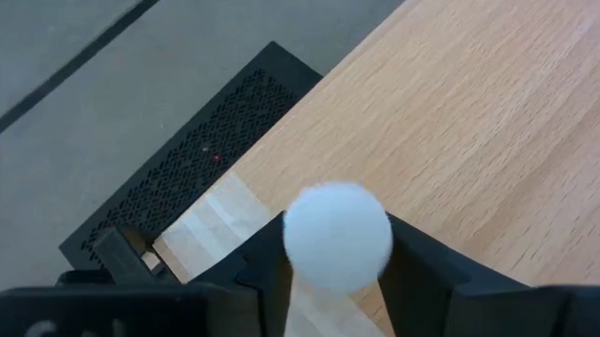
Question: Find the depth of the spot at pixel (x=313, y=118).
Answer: 15.4 cm

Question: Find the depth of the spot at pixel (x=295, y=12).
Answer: 135.9 cm

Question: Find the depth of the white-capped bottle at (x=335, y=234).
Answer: 7.9 cm

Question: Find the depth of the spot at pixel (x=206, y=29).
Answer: 139.2 cm

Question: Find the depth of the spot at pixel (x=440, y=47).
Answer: 15.9 cm

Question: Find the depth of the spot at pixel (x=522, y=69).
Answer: 15.1 cm

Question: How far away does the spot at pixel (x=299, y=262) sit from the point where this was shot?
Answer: 7.9 cm

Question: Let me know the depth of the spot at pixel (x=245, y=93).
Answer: 64.4 cm

